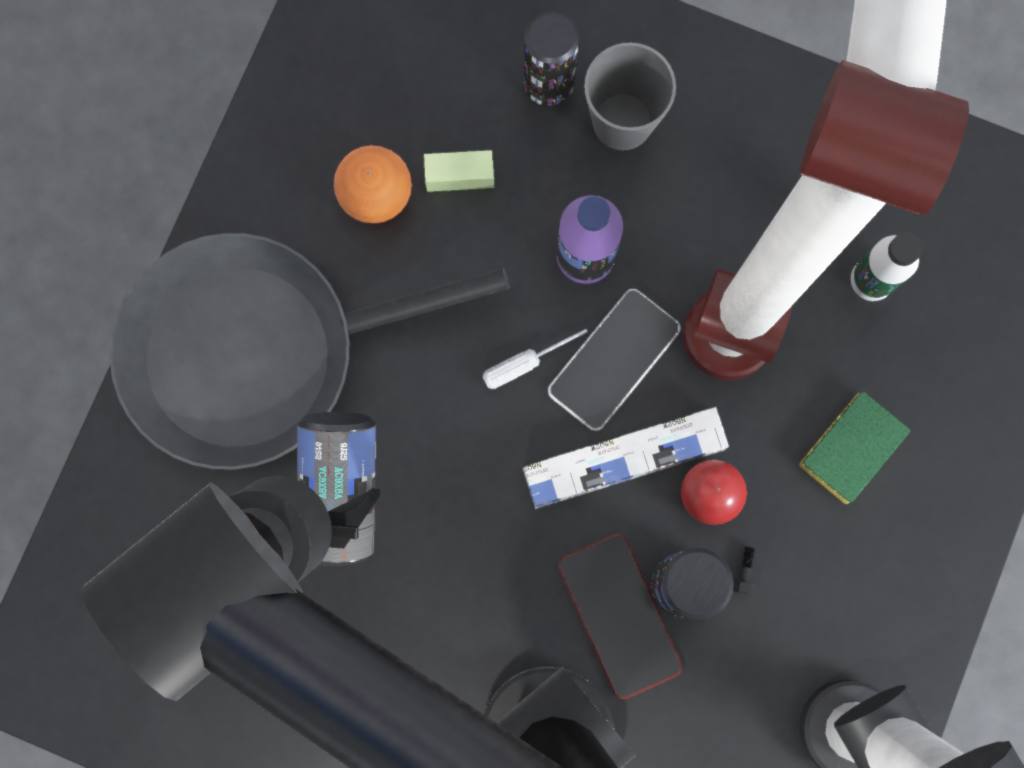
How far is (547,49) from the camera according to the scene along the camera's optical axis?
1.466m

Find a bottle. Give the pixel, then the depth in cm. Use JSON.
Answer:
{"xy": [886, 266], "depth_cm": 145.7}

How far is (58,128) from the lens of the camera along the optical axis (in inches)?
99.68

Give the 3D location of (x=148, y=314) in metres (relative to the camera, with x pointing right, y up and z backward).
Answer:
(-0.372, 0.071, -1.551)

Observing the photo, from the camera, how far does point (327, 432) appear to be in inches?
49.62

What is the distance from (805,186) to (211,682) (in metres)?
0.831

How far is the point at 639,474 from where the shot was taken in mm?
1505

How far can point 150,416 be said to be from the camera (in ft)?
5.008

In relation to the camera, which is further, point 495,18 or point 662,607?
point 495,18

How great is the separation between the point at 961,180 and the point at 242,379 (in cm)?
77.5

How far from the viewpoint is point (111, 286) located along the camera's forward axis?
2.493 metres

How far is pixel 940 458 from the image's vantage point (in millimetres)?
1542

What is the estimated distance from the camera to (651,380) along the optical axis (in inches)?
61.20

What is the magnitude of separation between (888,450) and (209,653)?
0.795 metres

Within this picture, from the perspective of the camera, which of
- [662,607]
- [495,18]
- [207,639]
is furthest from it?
[495,18]

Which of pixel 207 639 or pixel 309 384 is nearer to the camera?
pixel 207 639

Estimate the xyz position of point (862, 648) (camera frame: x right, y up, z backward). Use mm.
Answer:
(350, -264, -1514)

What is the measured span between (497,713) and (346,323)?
41.3cm
